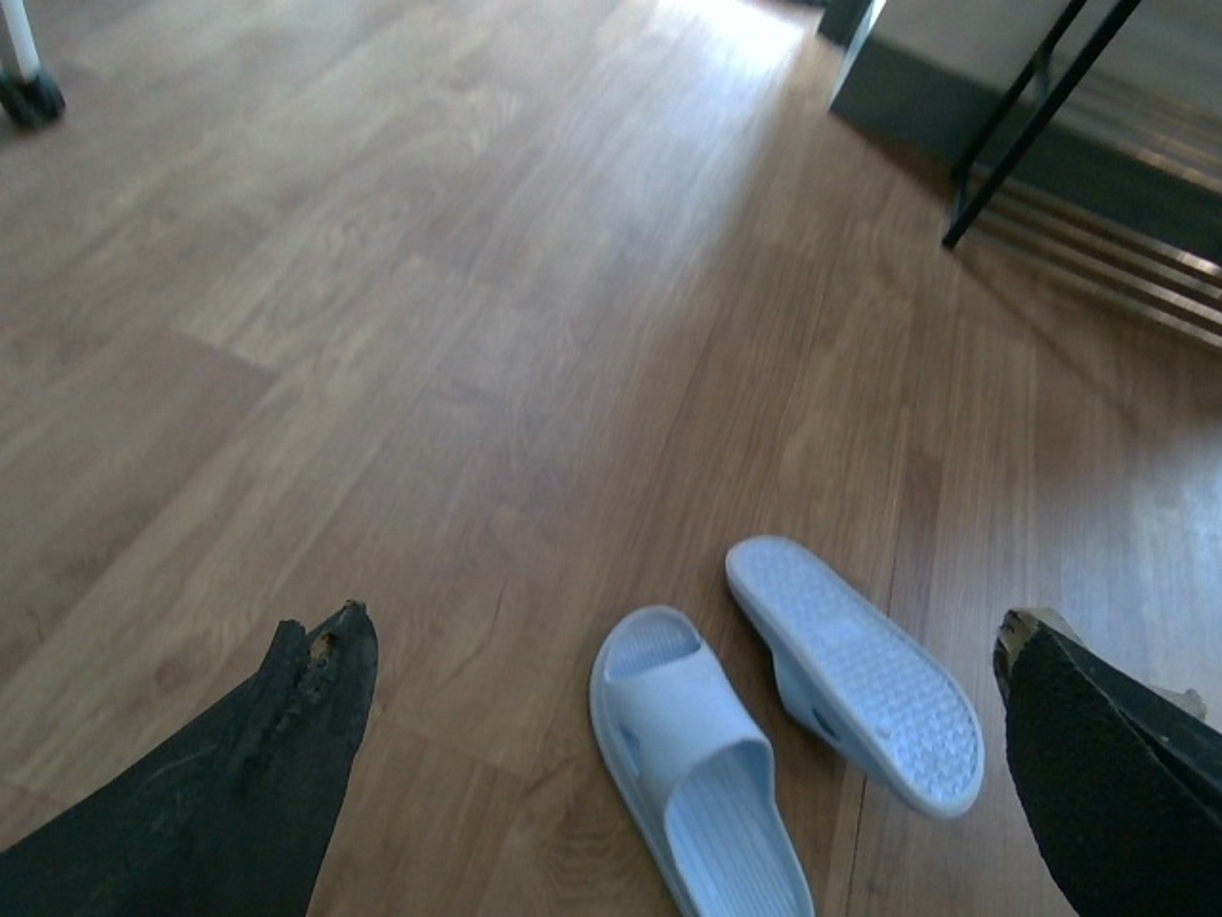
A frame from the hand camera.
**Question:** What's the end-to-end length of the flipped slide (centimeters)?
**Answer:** Approximately 21.9 cm.

